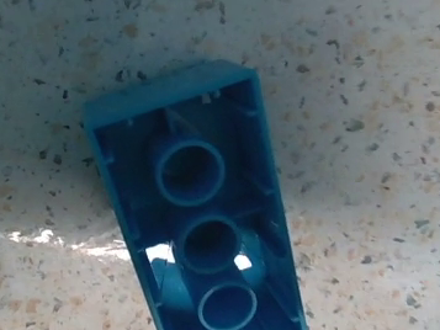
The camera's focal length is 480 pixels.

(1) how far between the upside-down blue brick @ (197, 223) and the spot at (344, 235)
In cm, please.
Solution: approximately 5.5 cm
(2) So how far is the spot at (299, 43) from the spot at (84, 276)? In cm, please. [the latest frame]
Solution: approximately 7.4 cm
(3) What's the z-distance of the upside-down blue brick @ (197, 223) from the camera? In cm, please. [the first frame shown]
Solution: approximately 9.3 cm
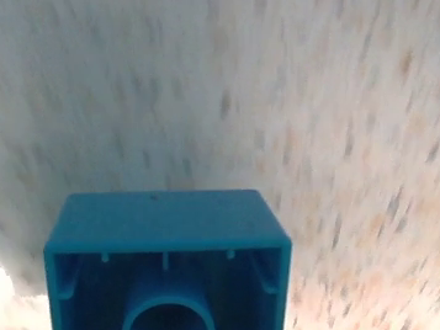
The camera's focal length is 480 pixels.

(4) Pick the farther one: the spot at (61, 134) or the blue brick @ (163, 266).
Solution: the spot at (61, 134)
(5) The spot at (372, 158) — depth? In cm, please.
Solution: approximately 13.1 cm
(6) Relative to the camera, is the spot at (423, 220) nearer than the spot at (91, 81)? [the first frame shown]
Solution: no
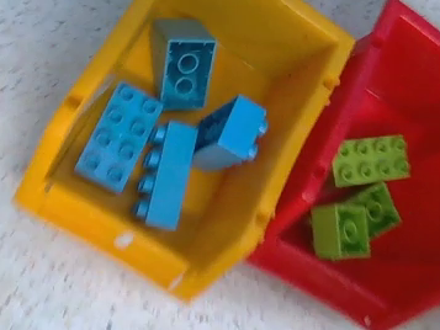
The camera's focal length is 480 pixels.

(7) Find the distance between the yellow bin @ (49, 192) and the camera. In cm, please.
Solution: approximately 24.8 cm
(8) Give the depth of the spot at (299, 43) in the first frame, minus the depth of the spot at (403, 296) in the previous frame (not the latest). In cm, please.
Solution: -3.1 cm
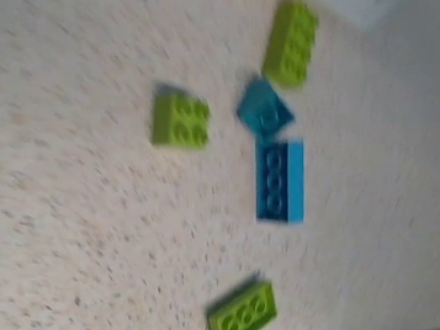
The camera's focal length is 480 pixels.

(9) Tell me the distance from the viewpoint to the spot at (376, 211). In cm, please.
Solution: approximately 52.8 cm
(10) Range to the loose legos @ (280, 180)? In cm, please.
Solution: approximately 37.1 cm
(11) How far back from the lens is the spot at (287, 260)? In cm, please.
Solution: approximately 41.8 cm
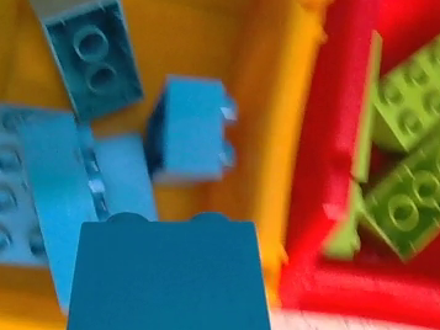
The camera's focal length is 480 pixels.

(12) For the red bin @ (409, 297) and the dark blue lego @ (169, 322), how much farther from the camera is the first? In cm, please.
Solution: approximately 12.3 cm
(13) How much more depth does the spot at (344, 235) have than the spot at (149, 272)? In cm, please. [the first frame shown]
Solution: approximately 3.5 cm
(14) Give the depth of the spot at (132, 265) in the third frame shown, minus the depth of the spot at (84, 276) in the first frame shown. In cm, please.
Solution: 15.8 cm
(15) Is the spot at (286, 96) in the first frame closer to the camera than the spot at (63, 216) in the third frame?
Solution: yes
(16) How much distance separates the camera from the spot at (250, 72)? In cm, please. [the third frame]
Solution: approximately 34.9 cm
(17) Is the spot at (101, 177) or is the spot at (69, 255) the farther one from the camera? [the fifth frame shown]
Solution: the spot at (101, 177)
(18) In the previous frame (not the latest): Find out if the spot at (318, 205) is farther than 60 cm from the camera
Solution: no
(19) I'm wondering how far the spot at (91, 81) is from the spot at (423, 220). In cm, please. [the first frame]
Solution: approximately 9.7 cm
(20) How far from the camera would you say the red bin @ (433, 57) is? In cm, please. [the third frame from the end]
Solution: approximately 32.7 cm
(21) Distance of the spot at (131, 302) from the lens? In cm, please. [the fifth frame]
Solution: approximately 7.7 cm
